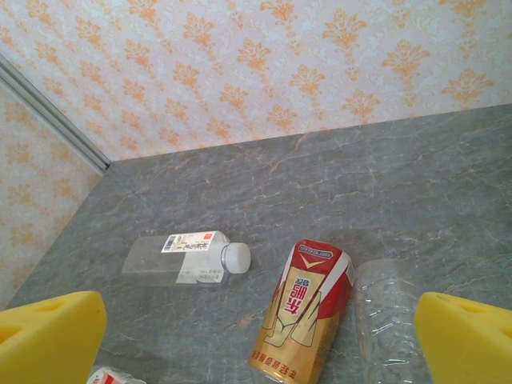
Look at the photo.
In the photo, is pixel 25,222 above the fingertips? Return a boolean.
true
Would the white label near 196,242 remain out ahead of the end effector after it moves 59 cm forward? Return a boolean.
false
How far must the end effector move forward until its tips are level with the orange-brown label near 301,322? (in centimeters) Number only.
13.7
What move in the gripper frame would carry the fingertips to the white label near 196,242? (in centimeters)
left: 8.8, down: 18.4, forward: 29.1
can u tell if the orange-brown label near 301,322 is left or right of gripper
right
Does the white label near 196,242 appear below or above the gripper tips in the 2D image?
above
